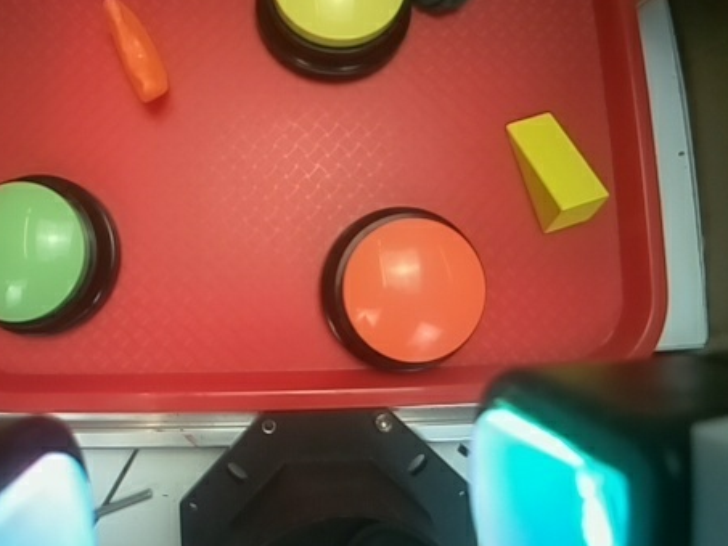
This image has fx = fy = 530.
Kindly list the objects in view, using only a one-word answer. Buttons
Of the pale green-topped button @ (28, 256) and the yellow wedge block @ (555, 172), which one is farther from the camera? The yellow wedge block
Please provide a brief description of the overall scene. The photograph looks down on a red tray holding several round push buttons with dark bases, along with a few smaller objects. Parts of a gripper and a dark mounting piece are visible along the lower edge.
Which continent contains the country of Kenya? Kenya is located in Africa.
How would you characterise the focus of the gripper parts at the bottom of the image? The gripper parts at the lower left and lower right are noticeably blurred.
